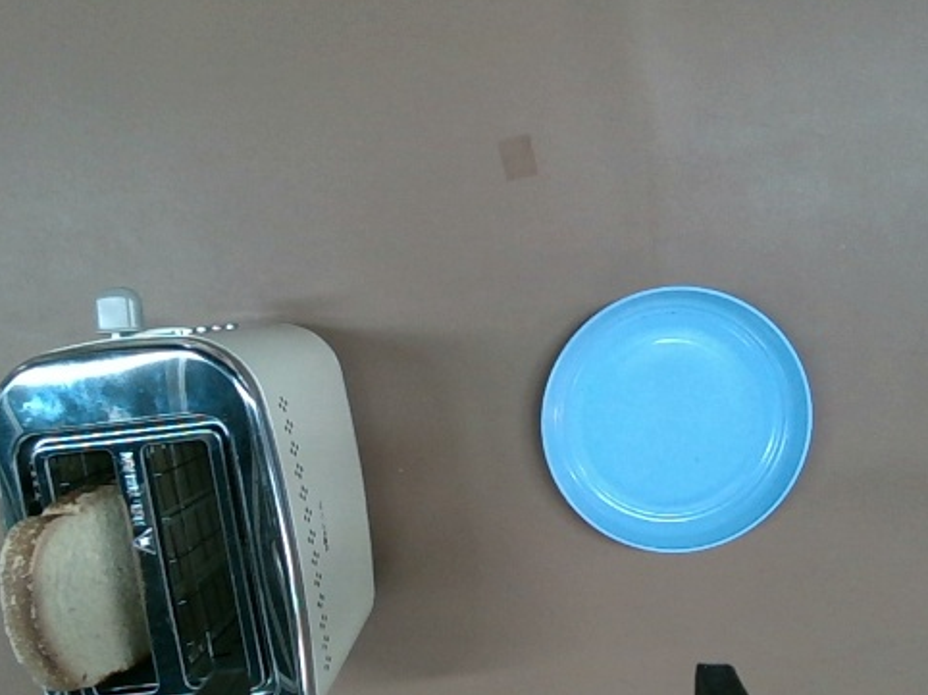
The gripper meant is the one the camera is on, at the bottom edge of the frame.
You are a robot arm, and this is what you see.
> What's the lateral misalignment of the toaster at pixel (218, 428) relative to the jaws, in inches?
5.9 inches left
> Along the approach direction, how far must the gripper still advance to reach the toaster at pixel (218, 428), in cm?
22.8 centimetres
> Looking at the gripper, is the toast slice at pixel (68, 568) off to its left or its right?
left
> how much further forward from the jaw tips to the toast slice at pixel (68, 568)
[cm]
20.9 centimetres
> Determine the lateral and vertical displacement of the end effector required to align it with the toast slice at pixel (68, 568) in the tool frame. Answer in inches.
8.8 inches left, 1.7 inches down
